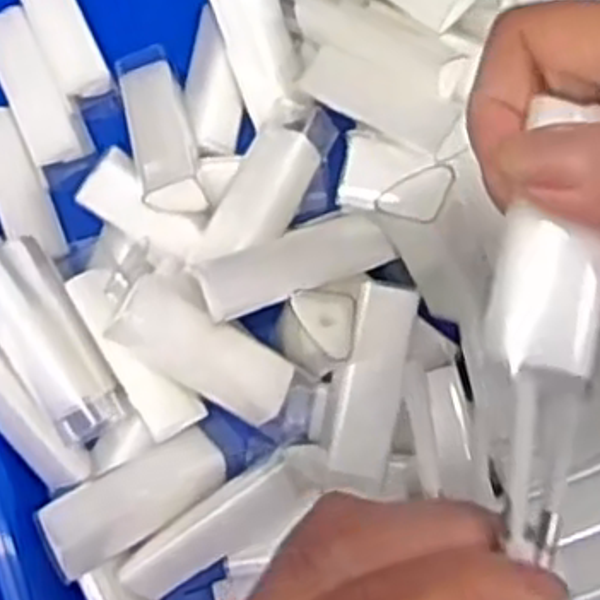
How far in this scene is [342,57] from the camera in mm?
329

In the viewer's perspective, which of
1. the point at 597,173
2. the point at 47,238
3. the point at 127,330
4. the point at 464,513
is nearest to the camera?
the point at 597,173

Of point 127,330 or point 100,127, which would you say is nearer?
point 127,330

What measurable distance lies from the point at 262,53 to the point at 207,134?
0.109 feet

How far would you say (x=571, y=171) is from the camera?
0.20m

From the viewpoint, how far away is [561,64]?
0.21 metres

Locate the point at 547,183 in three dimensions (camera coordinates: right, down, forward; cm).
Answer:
(4.8, -2.3, 20.4)

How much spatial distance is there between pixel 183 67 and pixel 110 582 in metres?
0.17

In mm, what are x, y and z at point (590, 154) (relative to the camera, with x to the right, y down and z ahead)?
(55, -28, 201)

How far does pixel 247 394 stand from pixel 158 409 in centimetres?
2.7

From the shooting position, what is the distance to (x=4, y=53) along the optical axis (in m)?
0.35

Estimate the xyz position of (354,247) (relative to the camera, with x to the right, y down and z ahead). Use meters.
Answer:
(0.017, -0.017, 0.328)

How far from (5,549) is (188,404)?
0.219 feet

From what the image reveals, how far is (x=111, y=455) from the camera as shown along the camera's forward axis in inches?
12.88

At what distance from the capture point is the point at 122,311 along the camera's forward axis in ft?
1.01

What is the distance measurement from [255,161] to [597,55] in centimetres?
14.4

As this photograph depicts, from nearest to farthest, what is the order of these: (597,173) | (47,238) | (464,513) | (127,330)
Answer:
(597,173) → (464,513) → (127,330) → (47,238)

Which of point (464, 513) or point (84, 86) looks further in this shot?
point (84, 86)

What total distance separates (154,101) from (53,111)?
38 millimetres

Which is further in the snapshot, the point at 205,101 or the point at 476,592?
the point at 205,101

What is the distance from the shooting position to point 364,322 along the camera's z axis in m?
0.30

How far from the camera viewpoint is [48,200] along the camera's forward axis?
0.35 meters

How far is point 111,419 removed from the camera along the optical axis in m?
0.34
